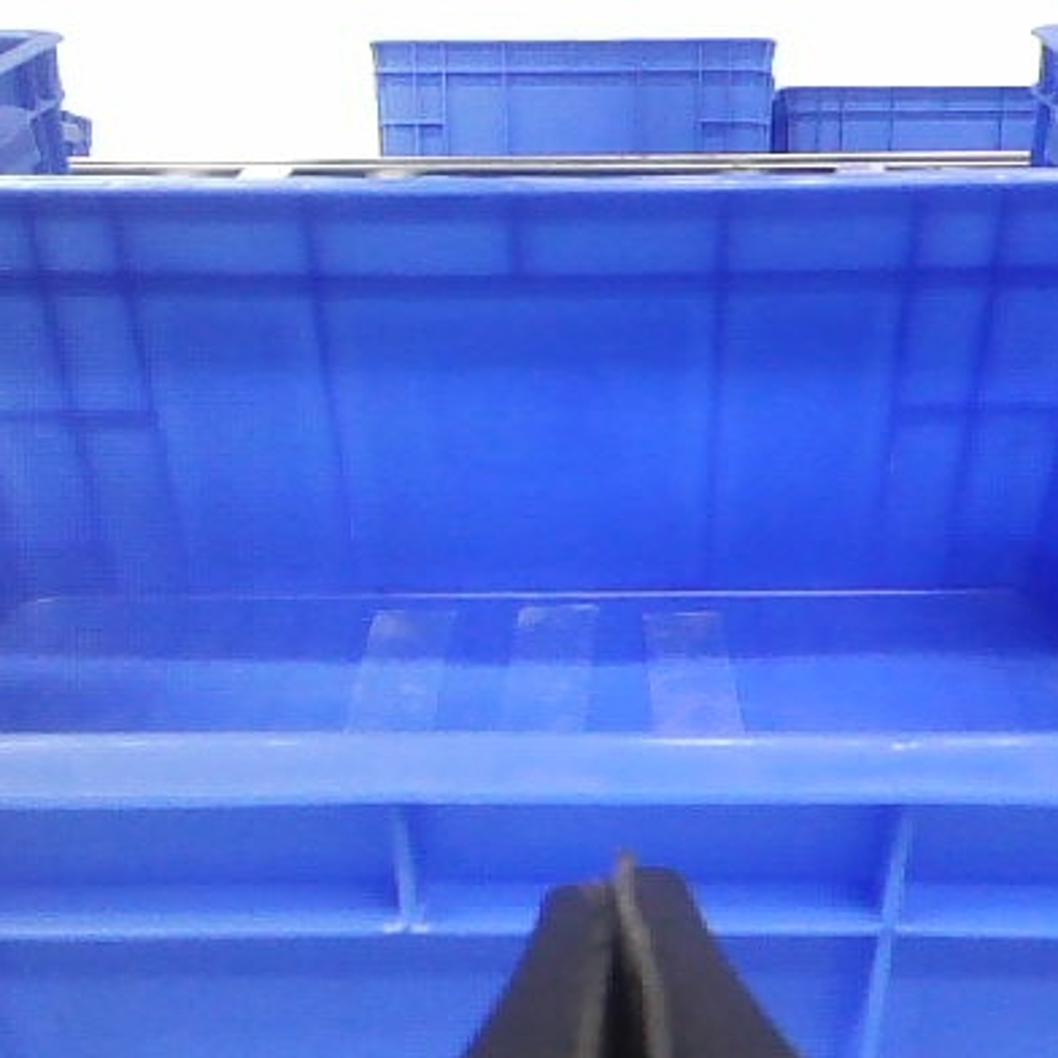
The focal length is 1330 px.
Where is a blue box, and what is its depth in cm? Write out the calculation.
Location: (452, 95)
Edges: (379, 98), (770, 98)
Size in pixels = 770 − 379 = 391 px
Real size ≈ 40.8 cm
Depth = focal length × real size / size in pixels = 1330 × 40.8 / 391 = 138.8 cm
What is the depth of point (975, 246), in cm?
45.0
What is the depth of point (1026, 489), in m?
0.497
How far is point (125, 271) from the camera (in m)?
0.450
